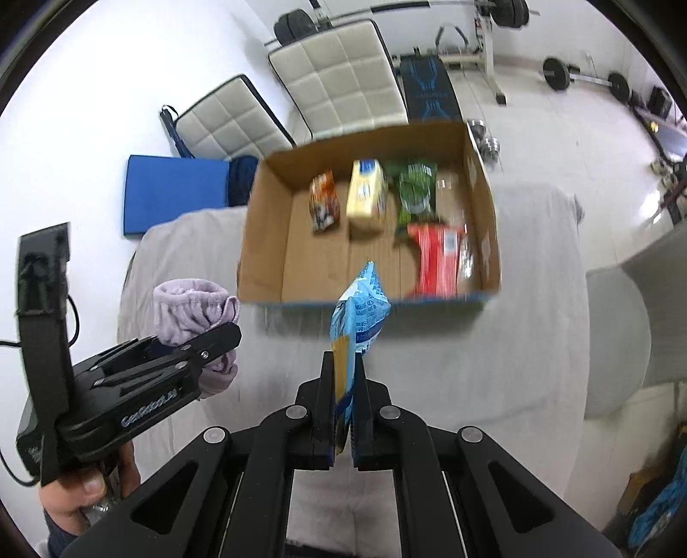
**the depth at the towel at (189,309), in centimetres?**
14.7 centimetres

**Under 30 centimetres from the camera, the box at (266,241)?**
no

**In this picture, how far from the camera is point (459,163), in centimetres?**
35.7 centimetres

**Please report the distance between the lens and point (446,444). Report lengths in centimetres.**
6.2 centimetres

**Could you estimate how far point (164,389) is from the camera, in centimetres?**
9.7 centimetres

**Work out which of point (378,438) and point (412,132) is closer to the camera.**
point (378,438)

**From this vantage point, how far off is point (501,295), in centimetres?**
31.3 centimetres

**Tell me if point (541,315) is beyond 52 centimetres from the camera.**
no

